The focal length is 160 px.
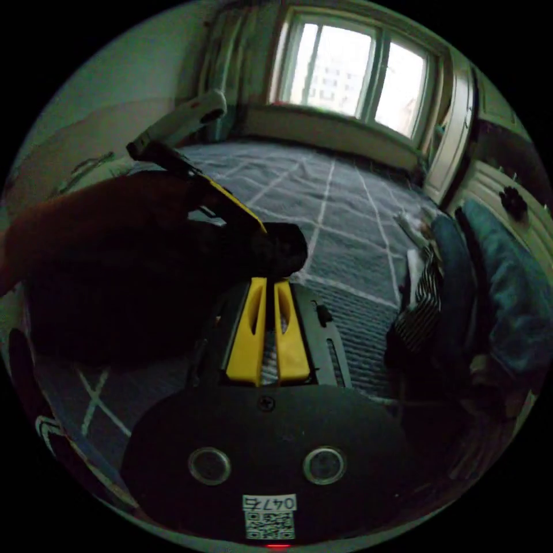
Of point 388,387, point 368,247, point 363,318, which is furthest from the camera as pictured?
point 368,247

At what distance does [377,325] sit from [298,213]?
14.97 inches

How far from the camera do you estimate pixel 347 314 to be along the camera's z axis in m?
0.278

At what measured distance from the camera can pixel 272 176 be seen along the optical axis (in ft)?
2.197

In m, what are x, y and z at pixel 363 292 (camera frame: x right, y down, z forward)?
(0.180, 0.024, 0.313)

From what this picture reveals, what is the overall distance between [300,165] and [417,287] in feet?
3.225

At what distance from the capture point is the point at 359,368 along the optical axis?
0.219 m

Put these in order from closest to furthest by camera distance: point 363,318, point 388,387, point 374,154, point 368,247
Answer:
point 388,387
point 363,318
point 368,247
point 374,154

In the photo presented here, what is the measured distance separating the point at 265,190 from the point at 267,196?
0.189 ft

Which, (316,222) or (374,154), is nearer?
(316,222)

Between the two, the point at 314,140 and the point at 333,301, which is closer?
the point at 333,301

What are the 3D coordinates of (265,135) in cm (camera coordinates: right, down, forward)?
(-15.0, -179.9, 152.5)

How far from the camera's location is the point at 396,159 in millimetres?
1268

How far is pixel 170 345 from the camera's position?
0.678 ft

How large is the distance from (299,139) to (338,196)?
1.581 metres

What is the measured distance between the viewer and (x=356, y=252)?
0.395 meters

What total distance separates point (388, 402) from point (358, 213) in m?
0.599

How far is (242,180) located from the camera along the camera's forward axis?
59.6cm

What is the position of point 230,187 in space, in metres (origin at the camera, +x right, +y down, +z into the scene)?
(-0.176, -0.353, 0.538)

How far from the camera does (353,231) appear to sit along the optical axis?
454mm

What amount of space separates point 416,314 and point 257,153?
132.1 centimetres

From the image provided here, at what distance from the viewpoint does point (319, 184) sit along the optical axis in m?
0.690

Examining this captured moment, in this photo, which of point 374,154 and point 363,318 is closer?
point 363,318
